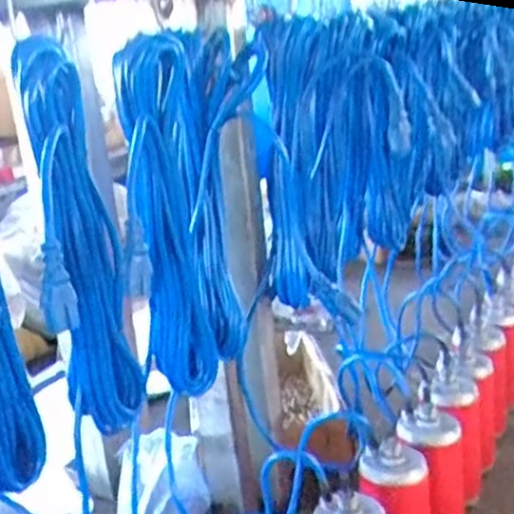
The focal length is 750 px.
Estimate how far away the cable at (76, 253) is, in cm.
64.2
